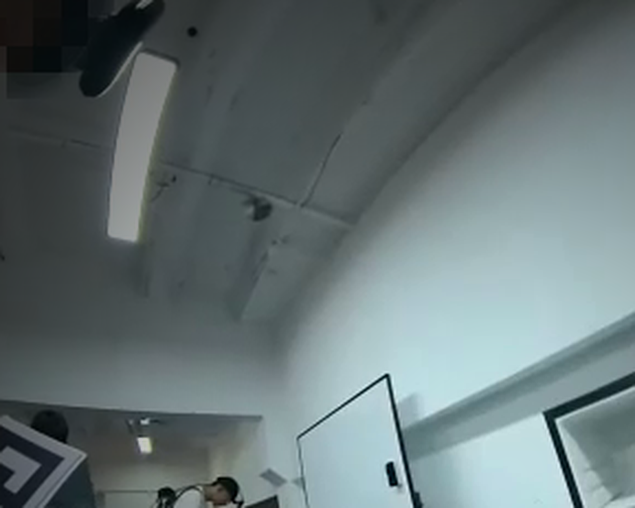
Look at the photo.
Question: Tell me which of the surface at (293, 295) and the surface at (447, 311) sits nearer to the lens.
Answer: The surface at (447, 311)

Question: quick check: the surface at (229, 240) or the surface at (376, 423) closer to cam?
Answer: The surface at (376, 423)

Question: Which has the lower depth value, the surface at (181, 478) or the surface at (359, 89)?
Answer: The surface at (359, 89)

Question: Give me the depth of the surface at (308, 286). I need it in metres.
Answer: ~3.17 meters

